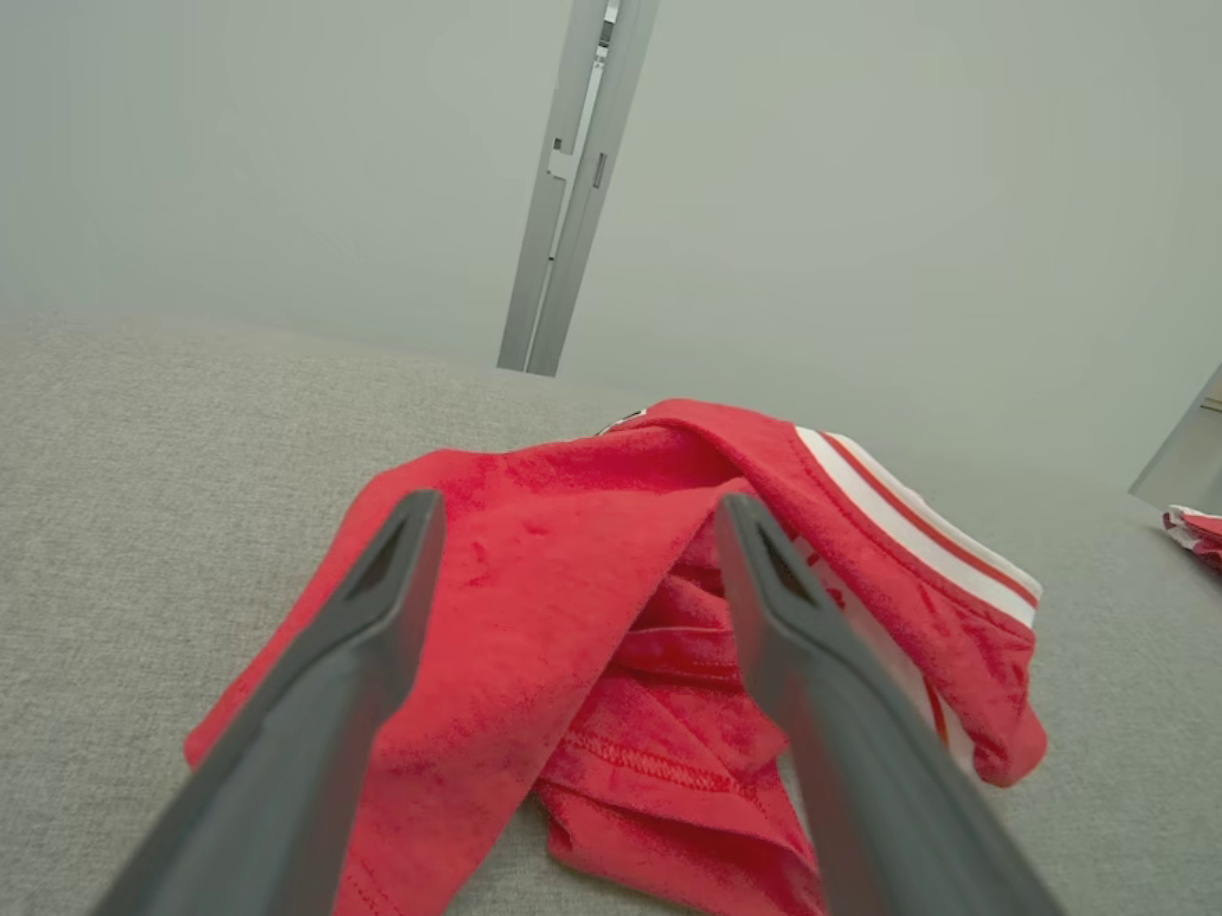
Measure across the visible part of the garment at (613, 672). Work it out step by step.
Physical span ≈ 14.6 cm
Edges: (579, 439), (646, 892)
Span in the image = √((646 − 579)² + (892 − 439)²) = 458 px
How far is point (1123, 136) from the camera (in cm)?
76.2
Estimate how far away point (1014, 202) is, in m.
0.79
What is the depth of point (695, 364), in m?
0.85
